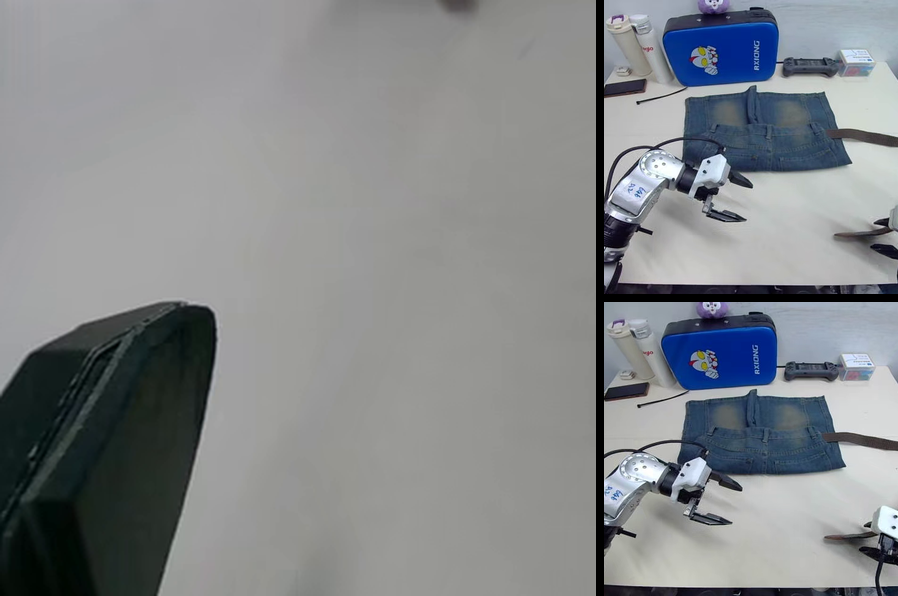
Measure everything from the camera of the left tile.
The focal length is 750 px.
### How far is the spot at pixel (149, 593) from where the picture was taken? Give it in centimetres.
It's roughly 7.8 cm from the lens.

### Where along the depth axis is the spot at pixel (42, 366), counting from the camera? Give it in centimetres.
Depth: 7.5 cm.

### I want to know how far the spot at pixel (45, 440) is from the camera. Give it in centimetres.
It's about 6.6 cm away.

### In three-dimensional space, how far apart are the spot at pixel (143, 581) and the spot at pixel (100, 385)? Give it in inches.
Straight line: 0.8 in.

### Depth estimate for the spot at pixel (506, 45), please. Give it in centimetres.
28.4 cm.

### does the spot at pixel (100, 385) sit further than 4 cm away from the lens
yes

